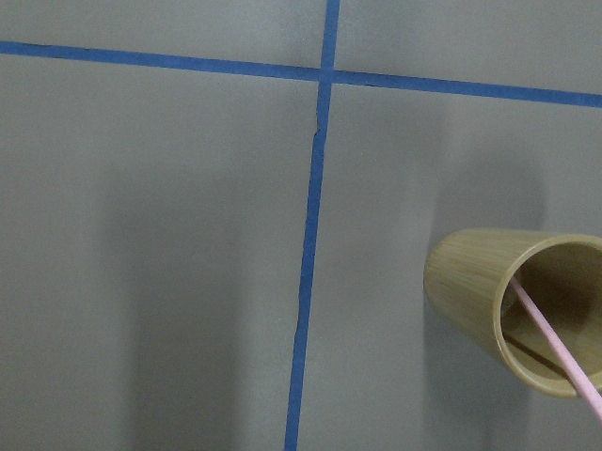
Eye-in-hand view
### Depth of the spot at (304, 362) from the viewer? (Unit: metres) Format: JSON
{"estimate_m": 0.350}

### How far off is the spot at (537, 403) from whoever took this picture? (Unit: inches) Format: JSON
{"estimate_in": 13.8}

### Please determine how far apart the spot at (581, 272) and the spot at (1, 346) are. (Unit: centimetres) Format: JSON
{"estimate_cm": 42.7}

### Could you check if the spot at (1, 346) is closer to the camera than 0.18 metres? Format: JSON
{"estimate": false}

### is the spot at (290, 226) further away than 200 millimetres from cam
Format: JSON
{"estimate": true}

